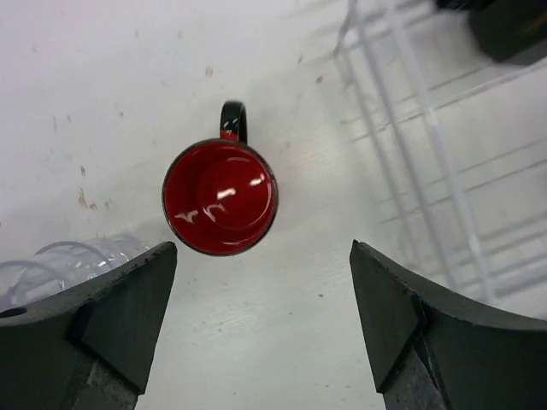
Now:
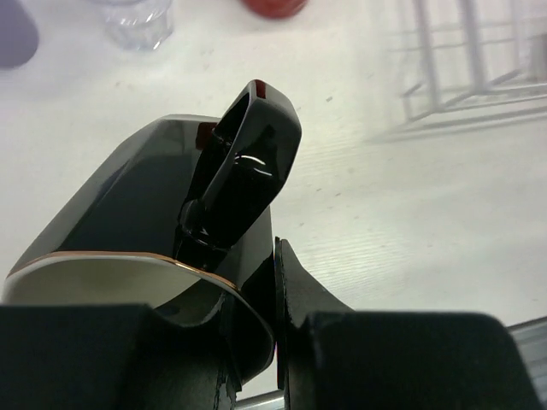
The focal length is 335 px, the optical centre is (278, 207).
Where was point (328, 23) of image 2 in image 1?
[303, 211]
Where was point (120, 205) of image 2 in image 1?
out of view
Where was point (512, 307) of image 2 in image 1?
out of view
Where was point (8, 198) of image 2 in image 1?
out of view
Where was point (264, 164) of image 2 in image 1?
moved
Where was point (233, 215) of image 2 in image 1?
moved
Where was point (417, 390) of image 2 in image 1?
on the gripper
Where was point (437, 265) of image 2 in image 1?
out of view
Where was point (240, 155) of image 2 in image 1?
moved
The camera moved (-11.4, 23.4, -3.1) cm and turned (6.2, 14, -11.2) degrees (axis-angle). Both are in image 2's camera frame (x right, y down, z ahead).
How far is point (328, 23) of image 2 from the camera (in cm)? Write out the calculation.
Match in image 1: (303, 211)
Lens distortion: small
Without the rotation = (303, 211) rotated by (-6.2, -14, 11.2) degrees = (216, 244)
Parallax in y = 244 - 23 = 221 px
Pixels from centre = 244 - 207 = 37 px
Depth = (focal length * move down - pixels from centre * move ahead) / parallax = (335 * 23.4 - 37 * (-3.1)) / 221 = (7839 - (-114.7)) / 221 = 7953.7 / 221 = 36.0 cm
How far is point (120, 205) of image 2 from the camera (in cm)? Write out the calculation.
Match in image 1: out of view, so can't triangulate
Depth ~ 10.4 cm
